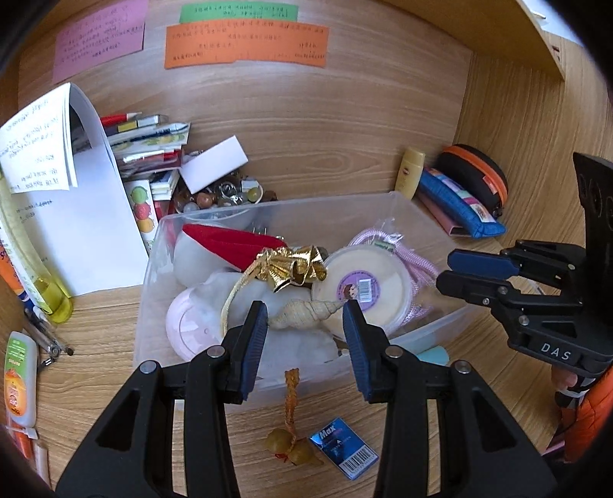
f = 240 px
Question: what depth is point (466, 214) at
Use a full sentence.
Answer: The range from the camera to point (466, 214) is 11.7 inches.

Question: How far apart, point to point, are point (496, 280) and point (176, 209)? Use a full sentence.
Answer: In the real scene, point (496, 280) and point (176, 209) are separated by 11.6 inches, point to point.

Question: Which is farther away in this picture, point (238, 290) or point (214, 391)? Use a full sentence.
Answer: In this photo, of point (238, 290) and point (214, 391), the more distant one is point (238, 290).

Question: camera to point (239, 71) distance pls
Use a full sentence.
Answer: The camera is separated from point (239, 71) by 8.7 inches.

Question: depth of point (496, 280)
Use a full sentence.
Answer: The distance between the lens and point (496, 280) is 4.4 inches.

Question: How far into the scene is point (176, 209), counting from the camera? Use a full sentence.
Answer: The distance between the lens and point (176, 209) is 9.0 inches.

